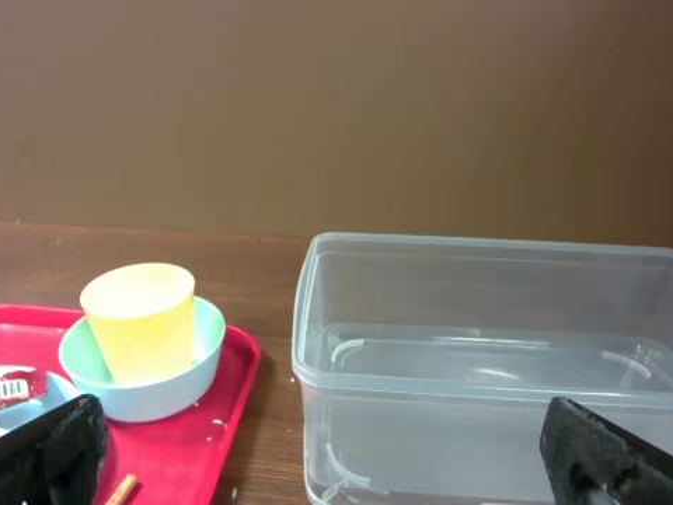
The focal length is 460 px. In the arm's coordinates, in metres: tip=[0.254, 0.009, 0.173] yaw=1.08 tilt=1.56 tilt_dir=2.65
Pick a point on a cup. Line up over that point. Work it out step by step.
Cup: pixel (139, 321)
Spot straight below the gripper: below the picture
Offset right in the picture ≈ -0.117 m
Offset up in the picture ≈ 0.174 m
Picture right, in the arm's axes = (cos(yaw), sin(yaw)) = (cos(1.08), sin(1.08)) = (0.471, 0.882)
Picture up, in the arm's axes = (-sin(yaw), cos(yaw)) = (-0.882, 0.471)
Move = offset right · picture right + offset up · picture up = -0.117 · (0.471, 0.882) + 0.174 · (-0.882, 0.471) = (-0.209, -0.021) m
New position = tip + move = (0.254, 0.009) + (-0.209, -0.021) = (0.045, -0.012) m
Length of the move = √((-0.209)² + (-0.021)²) = 0.210 m
Already lined up (within 0.02 m)? 0.210 ≥ 0.02, so no
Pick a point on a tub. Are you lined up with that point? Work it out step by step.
Tub: pixel (511, 366)
Spot straight below the gripper: below the picture
Offset right in the picture ≈ 0.164 m
Offset up in the picture ≈ 0.236 m
Picture right, in the arm's axes = (cos(yaw), sin(yaw)) = (cos(1.08), sin(1.08)) = (0.471, 0.882)
Picture up, in the arm's axes = (-sin(yaw), cos(yaw)) = (-0.882, 0.471)
Move = offset right · picture right + offset up · picture up = 0.164 · (0.471, 0.882) + 0.236 · (-0.882, 0.471) = (-0.131, 0.256) m
New position = tip + move = (0.254, 0.009) + (-0.131, 0.256) = (0.123, 0.265) m
Length of the move = √((-0.131)² + 0.256²) = 0.288 m
Lined up (within 0.02 m)? 0.288 ≥ 0.02, so no
